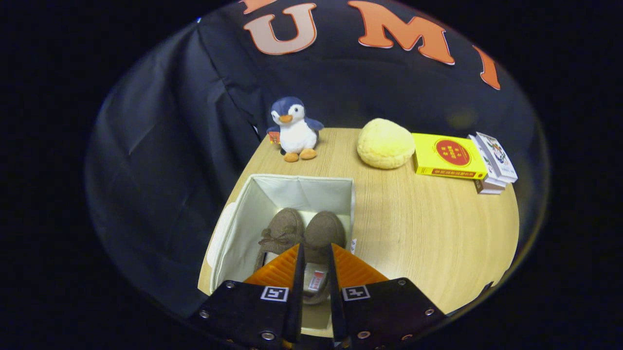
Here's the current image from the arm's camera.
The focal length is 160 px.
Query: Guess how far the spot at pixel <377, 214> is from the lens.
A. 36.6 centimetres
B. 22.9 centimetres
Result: A
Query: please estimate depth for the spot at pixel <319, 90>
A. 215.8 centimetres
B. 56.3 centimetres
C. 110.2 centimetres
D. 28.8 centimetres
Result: B
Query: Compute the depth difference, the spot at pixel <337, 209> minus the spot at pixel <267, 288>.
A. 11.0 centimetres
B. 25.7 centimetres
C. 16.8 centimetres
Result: B
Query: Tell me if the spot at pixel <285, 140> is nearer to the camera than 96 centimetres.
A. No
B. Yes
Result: B
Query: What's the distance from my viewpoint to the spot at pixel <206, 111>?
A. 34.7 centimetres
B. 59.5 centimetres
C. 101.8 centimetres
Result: B
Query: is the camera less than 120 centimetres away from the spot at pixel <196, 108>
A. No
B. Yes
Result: B
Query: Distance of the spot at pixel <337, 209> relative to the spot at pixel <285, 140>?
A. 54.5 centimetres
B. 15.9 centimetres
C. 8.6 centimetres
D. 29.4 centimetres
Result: D
